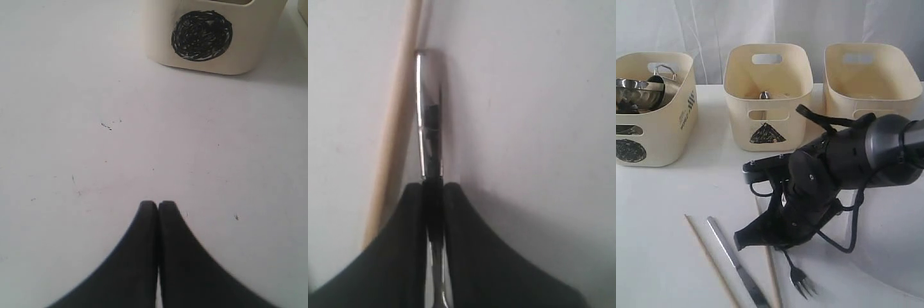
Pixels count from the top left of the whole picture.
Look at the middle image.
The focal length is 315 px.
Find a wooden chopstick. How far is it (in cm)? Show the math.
Position in the image: (394, 127)
Endpoints: (386, 123), (411, 128)
Apparent size = √((411 − 386)² + (128 − 123)²) = 25 px
Physical size ≈ 1.1 cm
Depth = focal length × physical size / apparent size = 315 × 1.1 / 25 = 13.9 cm
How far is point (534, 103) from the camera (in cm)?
12.8
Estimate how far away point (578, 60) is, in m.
0.125
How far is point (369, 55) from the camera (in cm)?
13.1
